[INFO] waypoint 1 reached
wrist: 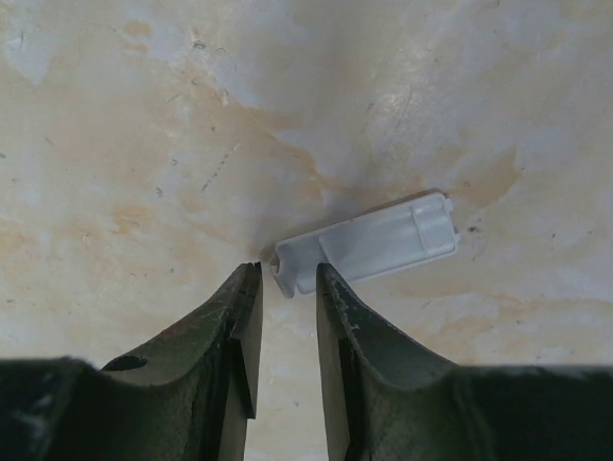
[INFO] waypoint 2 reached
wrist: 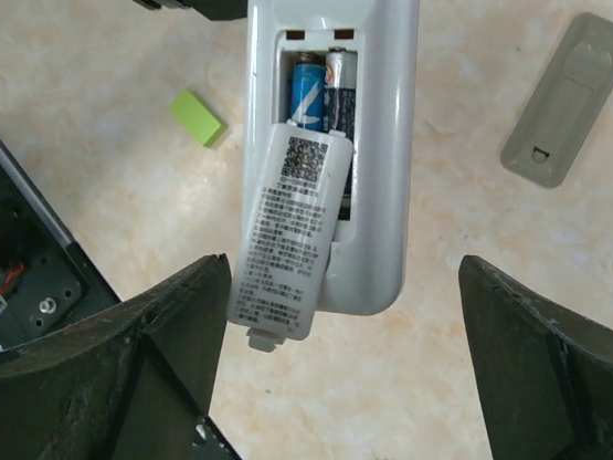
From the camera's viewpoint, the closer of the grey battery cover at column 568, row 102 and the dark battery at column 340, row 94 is the dark battery.
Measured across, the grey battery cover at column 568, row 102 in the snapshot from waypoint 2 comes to 4.9 cm.
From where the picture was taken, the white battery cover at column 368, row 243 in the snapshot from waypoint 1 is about 15.0 cm away.
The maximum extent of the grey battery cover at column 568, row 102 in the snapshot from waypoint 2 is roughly 13.2 cm.
